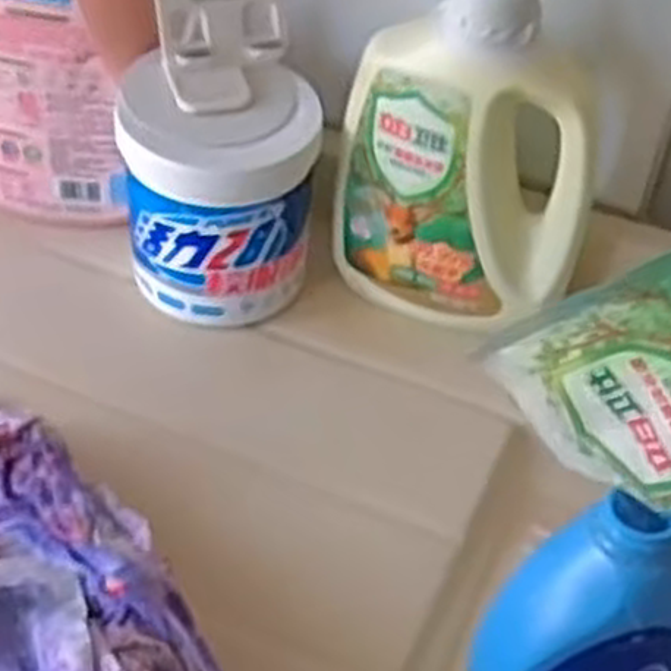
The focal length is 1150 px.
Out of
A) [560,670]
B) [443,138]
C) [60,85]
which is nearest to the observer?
[560,670]

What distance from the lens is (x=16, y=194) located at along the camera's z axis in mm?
751

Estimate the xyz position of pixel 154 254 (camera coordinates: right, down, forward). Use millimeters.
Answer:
(-106, -47, 684)

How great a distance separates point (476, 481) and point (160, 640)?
0.746ft

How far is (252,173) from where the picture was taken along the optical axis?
63.4cm

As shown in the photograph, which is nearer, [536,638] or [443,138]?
[536,638]

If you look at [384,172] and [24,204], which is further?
[24,204]

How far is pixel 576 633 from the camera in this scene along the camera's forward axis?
1.443 feet

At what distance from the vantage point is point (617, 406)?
0.401 metres

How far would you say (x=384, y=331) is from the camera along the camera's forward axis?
705mm

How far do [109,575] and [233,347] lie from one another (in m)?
0.242

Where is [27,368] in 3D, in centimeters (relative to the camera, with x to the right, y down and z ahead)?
(-17.8, 1.9, 67.8)

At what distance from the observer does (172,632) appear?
0.465m

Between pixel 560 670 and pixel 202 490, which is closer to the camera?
pixel 560 670

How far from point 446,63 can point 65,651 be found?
0.344 m

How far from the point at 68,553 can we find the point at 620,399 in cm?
24.4

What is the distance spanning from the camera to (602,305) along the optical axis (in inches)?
14.86

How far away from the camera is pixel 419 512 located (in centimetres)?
62.3

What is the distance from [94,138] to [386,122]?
188 mm

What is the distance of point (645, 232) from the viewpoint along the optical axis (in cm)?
71.5

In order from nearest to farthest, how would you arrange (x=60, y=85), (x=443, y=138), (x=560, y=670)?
(x=560, y=670) → (x=443, y=138) → (x=60, y=85)

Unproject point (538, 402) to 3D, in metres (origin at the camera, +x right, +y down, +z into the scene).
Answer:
(0.076, 0.025, 0.428)
